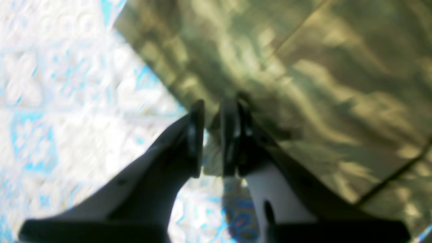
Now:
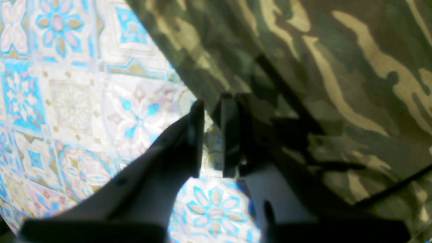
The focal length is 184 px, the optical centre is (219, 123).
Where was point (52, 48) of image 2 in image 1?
[71, 98]
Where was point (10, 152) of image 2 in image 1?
[17, 196]
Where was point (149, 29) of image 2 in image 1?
[160, 80]
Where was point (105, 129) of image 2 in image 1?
[119, 164]
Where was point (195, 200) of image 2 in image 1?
[205, 221]
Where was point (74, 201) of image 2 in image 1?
hidden
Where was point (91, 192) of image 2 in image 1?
hidden
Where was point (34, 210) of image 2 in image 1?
out of view
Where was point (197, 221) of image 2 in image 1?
out of view
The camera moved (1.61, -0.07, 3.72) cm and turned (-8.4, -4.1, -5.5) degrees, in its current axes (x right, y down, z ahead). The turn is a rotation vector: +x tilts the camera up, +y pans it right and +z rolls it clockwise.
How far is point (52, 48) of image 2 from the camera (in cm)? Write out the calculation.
Match in image 1: (71, 98)
Lens distortion: small
Corrected for the turn = (71, 98) rotated by (8.4, 4.1, 5.5) degrees = (91, 58)
Shift in x = 91 - 52 = 39 px
Pixels from centre = 91 - 219 = -128 px
Depth = (focal length * move right - pixels from centre * move ahead) / shift = (184 * 1.61 - (-128) * 3.72) / 39 = (296.24 - (-476.16)) / 39 = 772.4 / 39 = 19.8 cm
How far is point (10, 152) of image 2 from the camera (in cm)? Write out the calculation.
Match in image 1: (17, 196)
Lens distortion: too large to triangulate
Depth ≈ 27.1 cm
